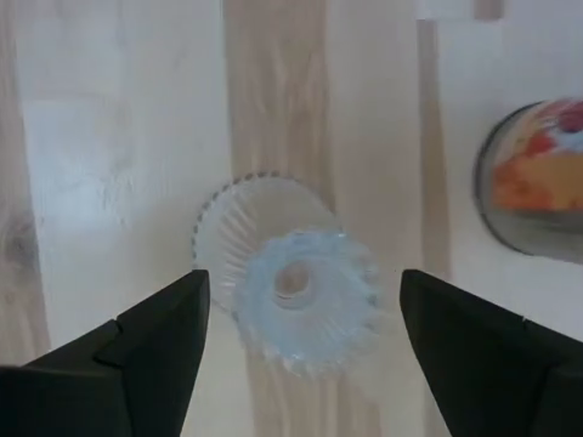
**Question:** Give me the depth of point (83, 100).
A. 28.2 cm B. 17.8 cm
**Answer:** B

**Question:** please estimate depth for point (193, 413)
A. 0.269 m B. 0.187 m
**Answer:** B

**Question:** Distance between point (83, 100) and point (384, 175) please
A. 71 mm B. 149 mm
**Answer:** B

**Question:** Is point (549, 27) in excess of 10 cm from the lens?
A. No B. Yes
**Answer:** B

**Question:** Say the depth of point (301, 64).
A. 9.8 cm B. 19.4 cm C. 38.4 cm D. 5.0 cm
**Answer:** B

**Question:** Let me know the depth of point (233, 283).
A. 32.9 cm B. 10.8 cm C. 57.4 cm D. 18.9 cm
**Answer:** D

